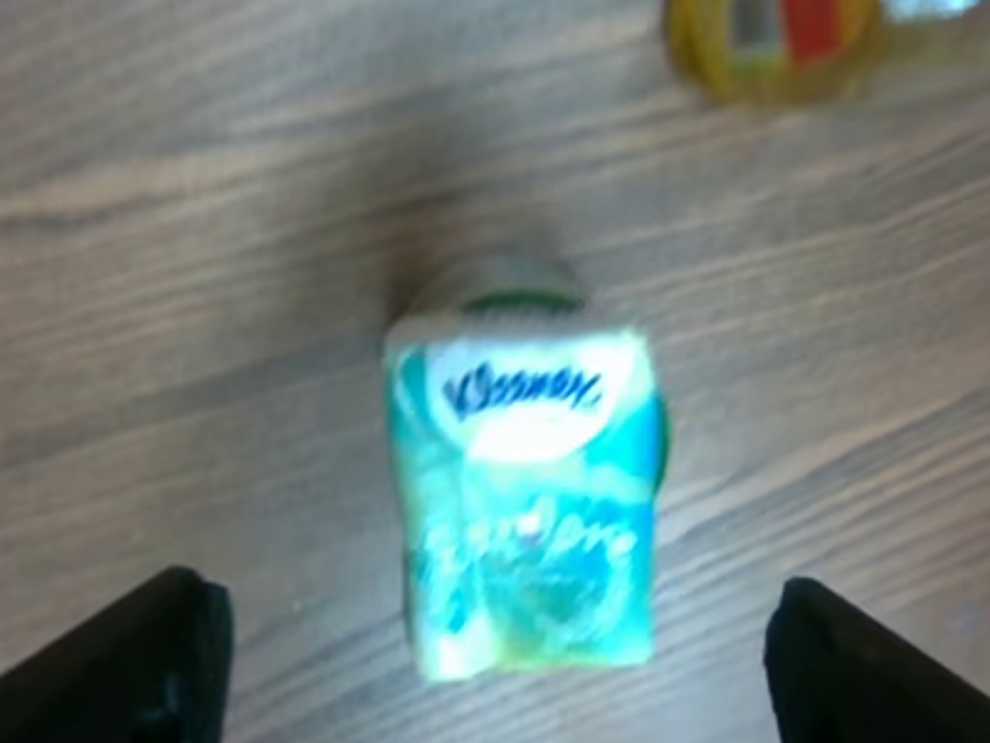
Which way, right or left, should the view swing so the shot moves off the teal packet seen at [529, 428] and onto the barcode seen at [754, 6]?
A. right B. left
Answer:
A
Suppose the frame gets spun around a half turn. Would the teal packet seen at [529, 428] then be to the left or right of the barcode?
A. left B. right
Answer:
B
